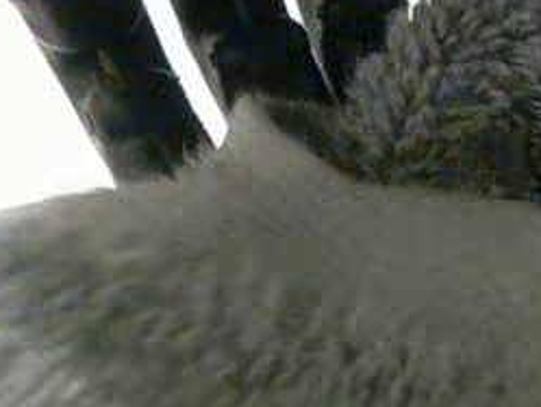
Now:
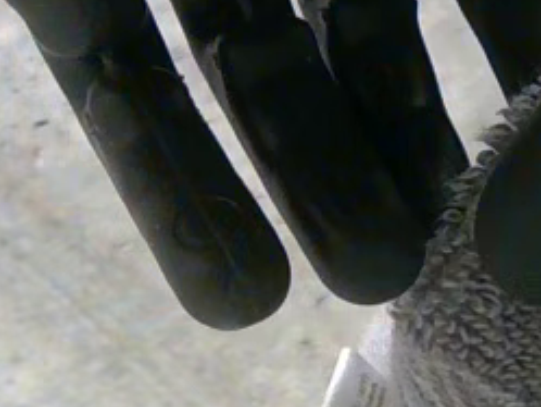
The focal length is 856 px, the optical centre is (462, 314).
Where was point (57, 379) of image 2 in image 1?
out of view
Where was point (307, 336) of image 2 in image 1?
out of view
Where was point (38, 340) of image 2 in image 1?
out of view
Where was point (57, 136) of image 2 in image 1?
out of view
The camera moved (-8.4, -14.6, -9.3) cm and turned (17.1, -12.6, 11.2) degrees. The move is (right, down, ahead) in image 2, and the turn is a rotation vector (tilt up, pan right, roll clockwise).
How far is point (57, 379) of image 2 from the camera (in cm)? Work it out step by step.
In image 1: out of view, so can't triangulate
Depth ≈ 64.9 cm
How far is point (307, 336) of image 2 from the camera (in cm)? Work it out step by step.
In image 1: out of view, so can't triangulate
Depth ≈ 75.7 cm
